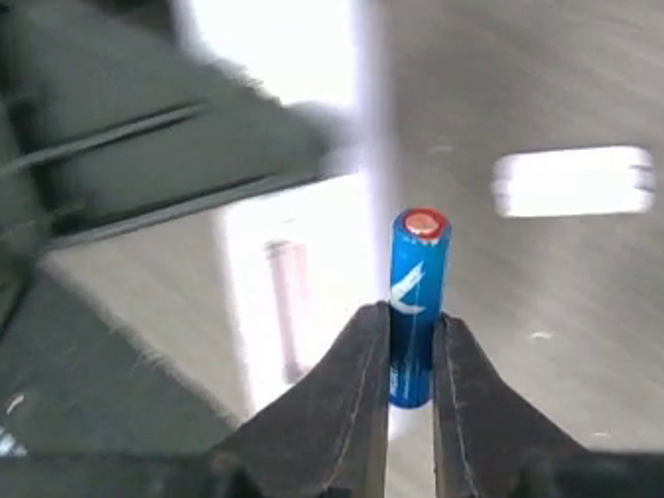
- What's farther from the viewpoint: the surface at (229,374) or the surface at (347,199)?
- The surface at (229,374).
- For this image, determine the depth of the surface at (373,341). Report lengths in cm.
- 12.4 centimetres.
- I'm trying to tell which is farther from the camera, the surface at (310,6) or the surface at (515,333).
- The surface at (515,333).
- Estimate the distance between the camera and the surface at (115,380). Report lengths in cm.
- 43.3 centimetres.
- Estimate how far from the lens the surface at (324,63) is. Report lengths in cm.
- 18.3 centimetres.
- Work out how far the surface at (515,333) is from the surface at (115,380). Report lengths in cm.
- 22.2 centimetres.
